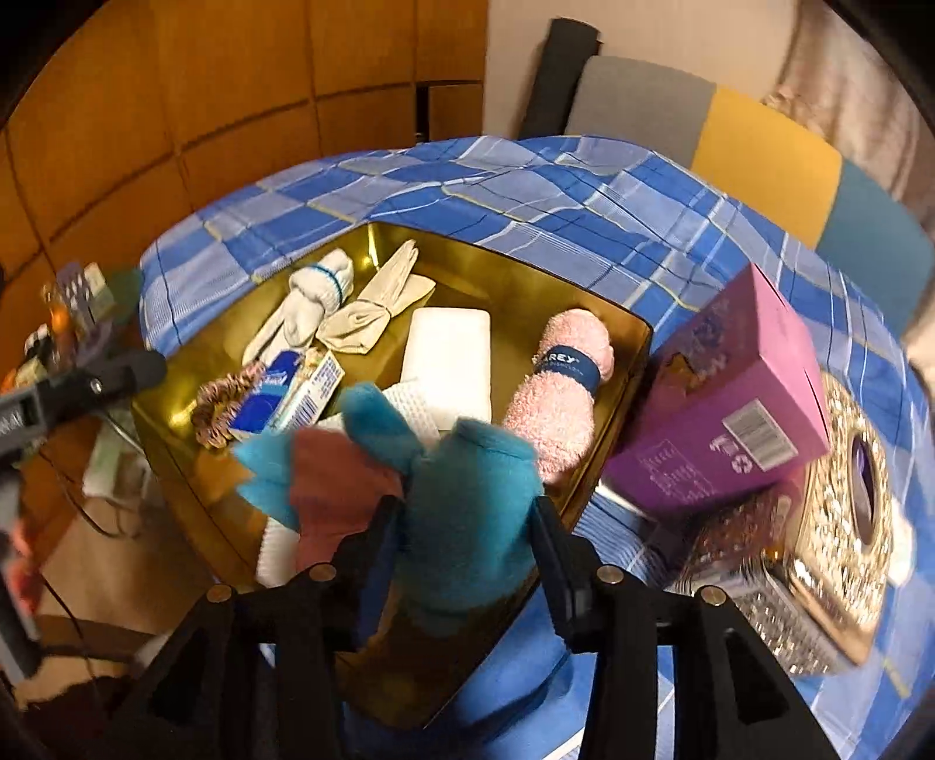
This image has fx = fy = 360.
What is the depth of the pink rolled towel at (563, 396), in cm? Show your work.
Physical size ~ 4.4 cm
Edge pixels: (525, 378), (593, 410)
Size in the image = sqrt((593 - 525)**2 + (410 - 378)**2) = 75 px
Depth = focal length * physical size / size in the image = 360 * 4.4 / 75 = 21.1 cm
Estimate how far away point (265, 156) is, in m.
0.645
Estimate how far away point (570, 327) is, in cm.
23.3
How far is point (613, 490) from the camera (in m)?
0.191
